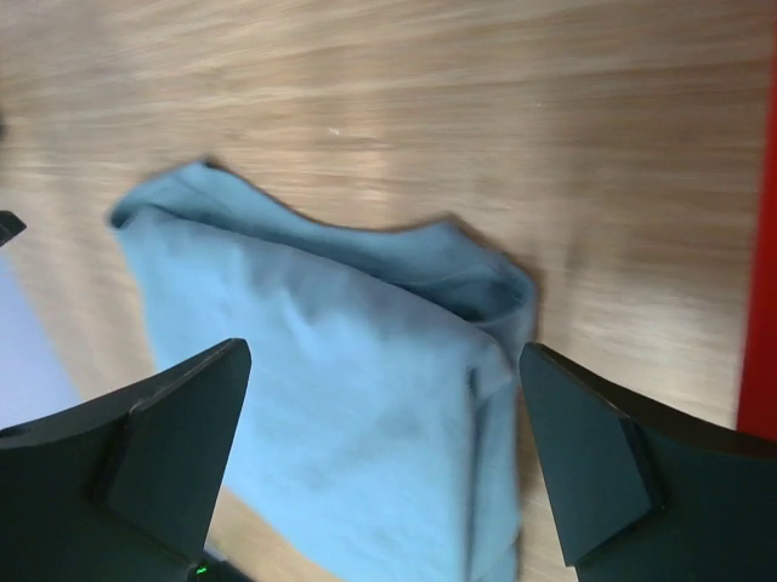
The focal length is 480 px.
Is the cloth at [373, 449] less than 20 cm away from the gripper tips or not?
Options: No | Yes
Yes
